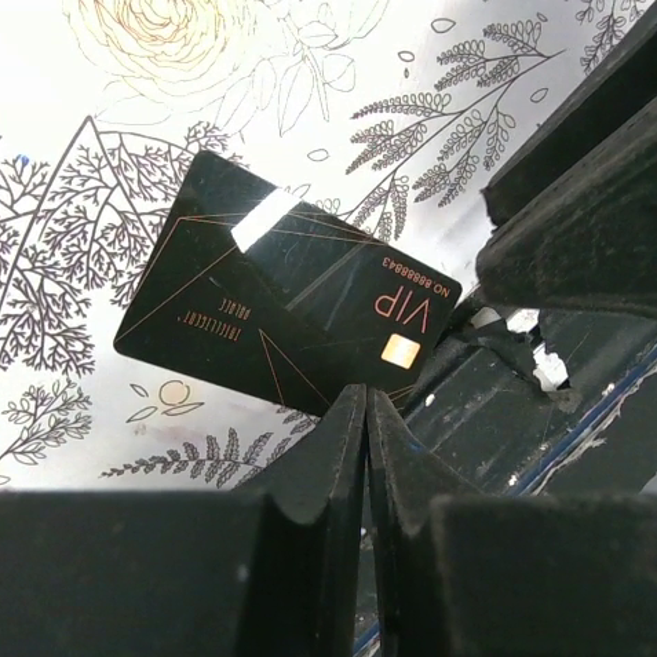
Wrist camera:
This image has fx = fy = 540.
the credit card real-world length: 8.5 centimeters
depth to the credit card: 14.3 centimeters
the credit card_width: 5.4 centimeters
